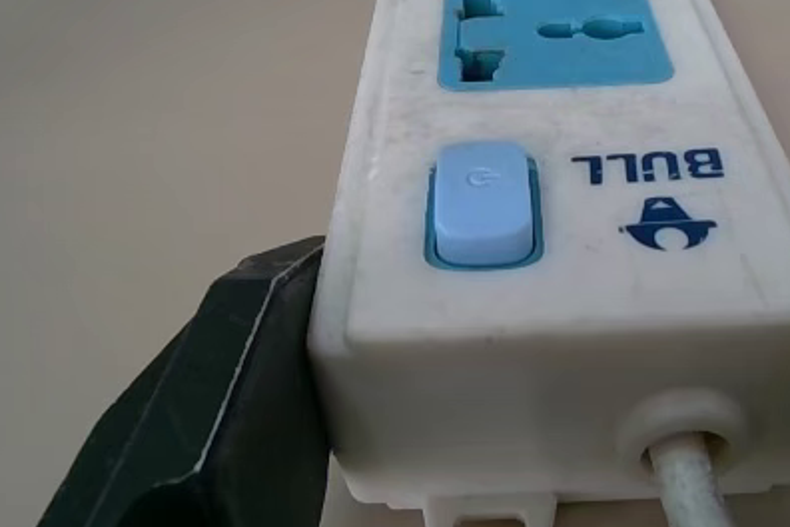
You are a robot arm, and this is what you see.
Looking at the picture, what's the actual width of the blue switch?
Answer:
1.2 cm
